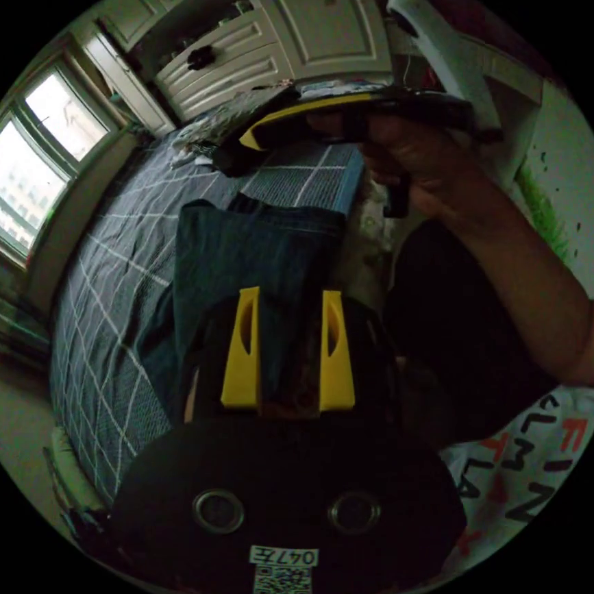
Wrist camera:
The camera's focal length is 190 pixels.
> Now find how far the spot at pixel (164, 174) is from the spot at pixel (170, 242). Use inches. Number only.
31.4
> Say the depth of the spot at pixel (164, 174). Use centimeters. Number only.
92.3
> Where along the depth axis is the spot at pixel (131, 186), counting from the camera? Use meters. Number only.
1.152
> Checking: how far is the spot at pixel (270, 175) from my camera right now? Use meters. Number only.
0.560
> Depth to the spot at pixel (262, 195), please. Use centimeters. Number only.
53.2
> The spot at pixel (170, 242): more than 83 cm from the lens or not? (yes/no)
no
